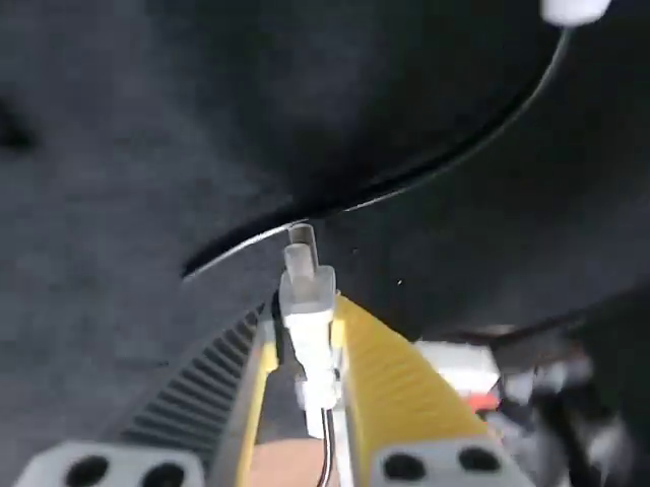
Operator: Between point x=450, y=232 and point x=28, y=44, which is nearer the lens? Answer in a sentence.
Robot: Between point x=28, y=44 and point x=450, y=232, the lens is nearest to point x=28, y=44.
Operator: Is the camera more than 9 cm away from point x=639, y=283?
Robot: Yes.
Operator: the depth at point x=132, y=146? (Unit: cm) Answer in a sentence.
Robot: Point x=132, y=146 appears at a camera distance of 10.8 cm.
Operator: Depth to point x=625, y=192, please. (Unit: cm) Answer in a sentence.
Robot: In camera coordinates, point x=625, y=192 has a depth of 15.3 cm.
